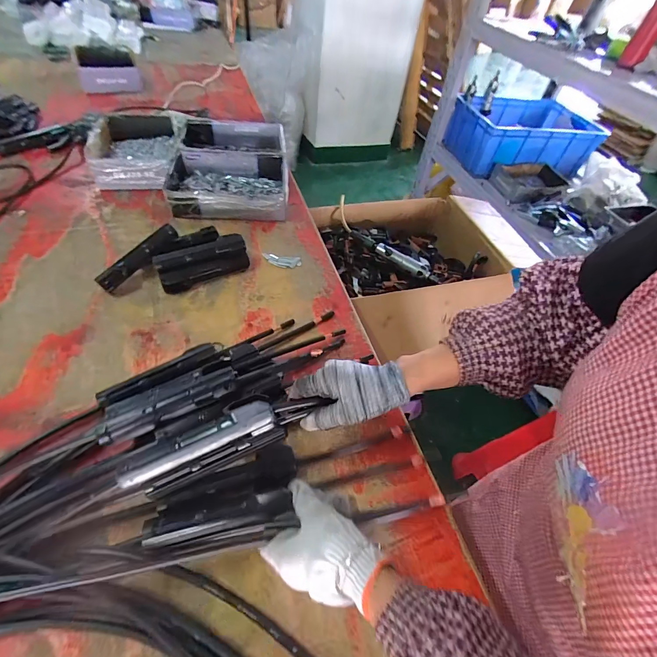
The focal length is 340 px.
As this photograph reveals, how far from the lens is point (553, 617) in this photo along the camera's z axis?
33.3 centimetres

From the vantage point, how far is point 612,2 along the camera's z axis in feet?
4.18

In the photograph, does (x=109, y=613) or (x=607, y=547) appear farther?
(x=109, y=613)

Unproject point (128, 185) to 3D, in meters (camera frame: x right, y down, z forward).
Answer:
(-0.457, -0.326, 0.781)

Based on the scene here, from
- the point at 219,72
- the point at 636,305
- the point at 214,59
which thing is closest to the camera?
the point at 636,305

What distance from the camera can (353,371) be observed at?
0.36m

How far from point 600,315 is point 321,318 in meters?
0.38

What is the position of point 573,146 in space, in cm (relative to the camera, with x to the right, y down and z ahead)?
(103.8, -77.2, 145.1)

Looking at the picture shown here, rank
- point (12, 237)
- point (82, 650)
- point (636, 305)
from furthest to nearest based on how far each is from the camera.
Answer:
point (12, 237) > point (82, 650) > point (636, 305)

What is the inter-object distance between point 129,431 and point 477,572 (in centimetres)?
41.5

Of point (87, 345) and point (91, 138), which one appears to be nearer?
point (87, 345)

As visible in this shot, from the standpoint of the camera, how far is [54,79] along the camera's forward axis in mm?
1135

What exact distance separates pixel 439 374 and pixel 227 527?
0.28m

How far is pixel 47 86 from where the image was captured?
1157 mm

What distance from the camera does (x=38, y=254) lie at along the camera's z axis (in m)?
0.63

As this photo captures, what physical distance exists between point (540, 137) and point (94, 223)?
1609 millimetres

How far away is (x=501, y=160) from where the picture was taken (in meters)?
1.40

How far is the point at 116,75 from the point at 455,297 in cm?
133.0

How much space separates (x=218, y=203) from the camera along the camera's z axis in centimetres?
71.7

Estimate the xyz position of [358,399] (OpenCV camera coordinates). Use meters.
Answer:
(0.030, 0.072, 0.346)

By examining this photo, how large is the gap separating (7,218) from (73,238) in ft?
0.49

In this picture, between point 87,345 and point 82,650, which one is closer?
point 82,650

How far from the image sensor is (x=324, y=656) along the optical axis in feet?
1.07
